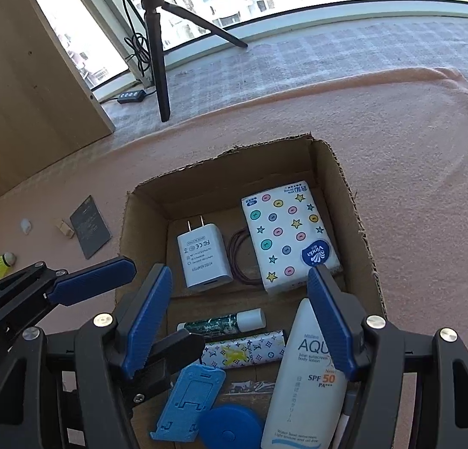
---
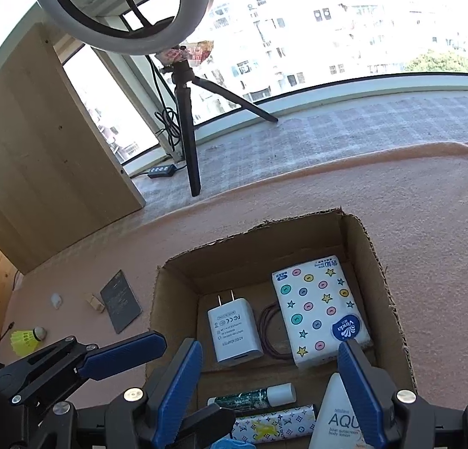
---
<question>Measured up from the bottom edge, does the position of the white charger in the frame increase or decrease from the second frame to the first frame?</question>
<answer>increase</answer>
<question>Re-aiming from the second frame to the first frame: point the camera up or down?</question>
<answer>down</answer>
